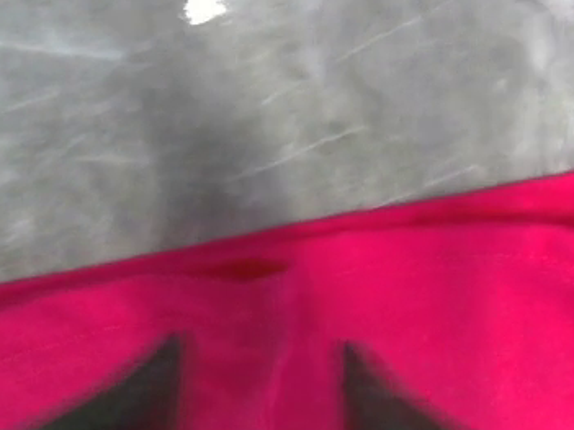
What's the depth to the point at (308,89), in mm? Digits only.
162
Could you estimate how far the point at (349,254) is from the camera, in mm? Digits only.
177
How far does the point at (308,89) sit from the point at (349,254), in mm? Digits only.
46
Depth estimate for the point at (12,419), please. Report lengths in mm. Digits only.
171
